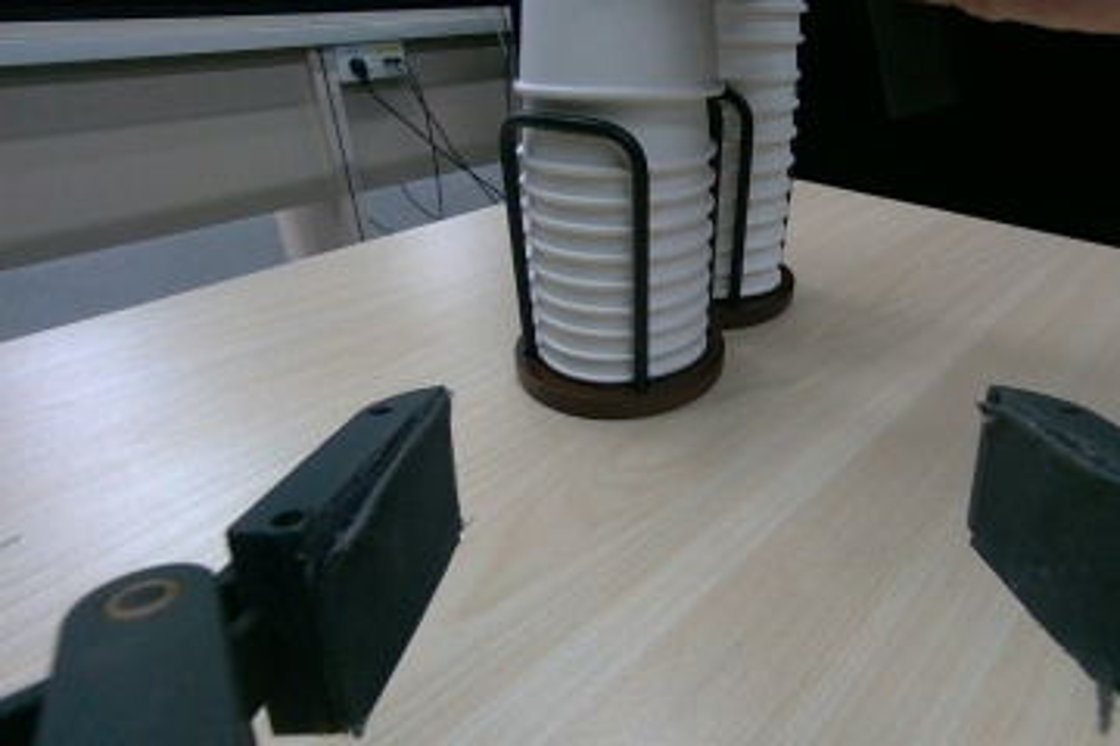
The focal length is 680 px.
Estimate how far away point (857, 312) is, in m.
0.398
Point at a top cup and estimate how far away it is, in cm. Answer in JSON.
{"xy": [623, 51], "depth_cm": 24.1}
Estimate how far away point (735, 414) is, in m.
0.308
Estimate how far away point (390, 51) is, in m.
1.339
